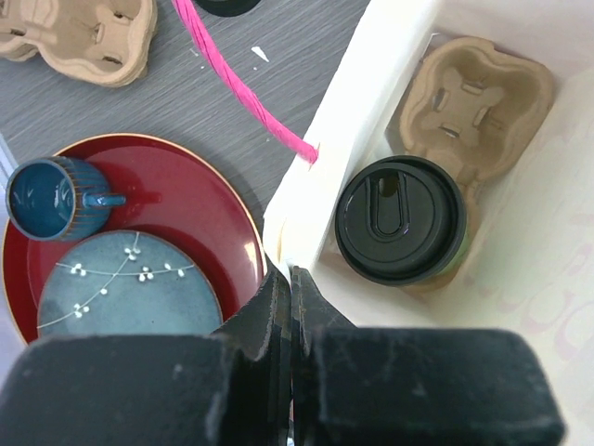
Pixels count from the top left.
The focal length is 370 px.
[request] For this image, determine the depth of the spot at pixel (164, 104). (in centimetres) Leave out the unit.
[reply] 38.5
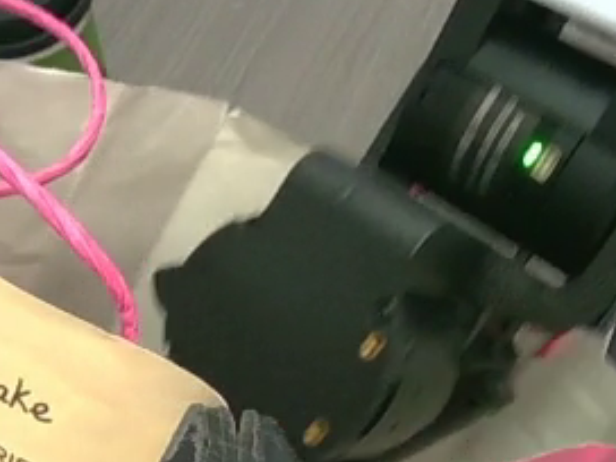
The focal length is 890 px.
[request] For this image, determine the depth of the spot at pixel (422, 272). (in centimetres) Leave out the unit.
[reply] 18.8
